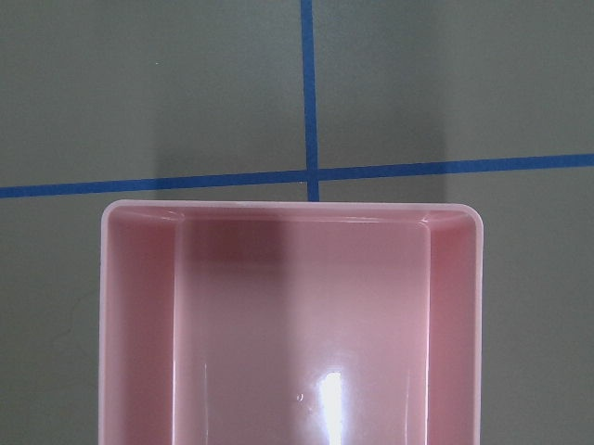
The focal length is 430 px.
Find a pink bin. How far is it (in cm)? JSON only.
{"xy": [264, 324], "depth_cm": 37.7}
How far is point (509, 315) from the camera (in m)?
0.359
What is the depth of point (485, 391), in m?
0.361
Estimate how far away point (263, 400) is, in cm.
37.7
